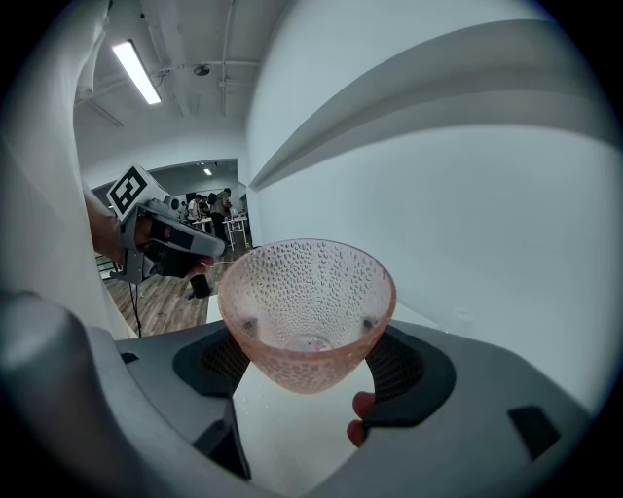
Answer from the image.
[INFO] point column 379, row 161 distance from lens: 46.9 centimetres.
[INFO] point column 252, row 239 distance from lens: 350.6 centimetres.
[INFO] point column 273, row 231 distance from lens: 214.8 centimetres.
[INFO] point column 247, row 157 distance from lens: 261.3 centimetres.
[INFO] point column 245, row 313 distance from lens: 8.4 centimetres.
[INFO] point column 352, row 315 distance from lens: 9.5 centimetres.
